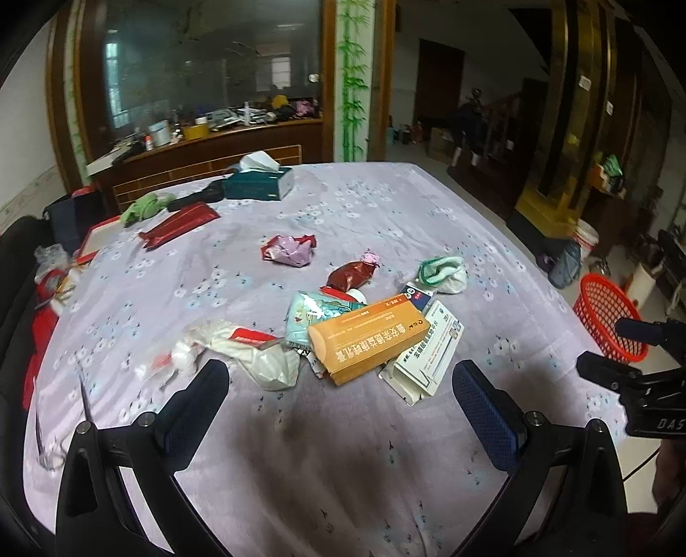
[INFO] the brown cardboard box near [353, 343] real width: 5.3 cm
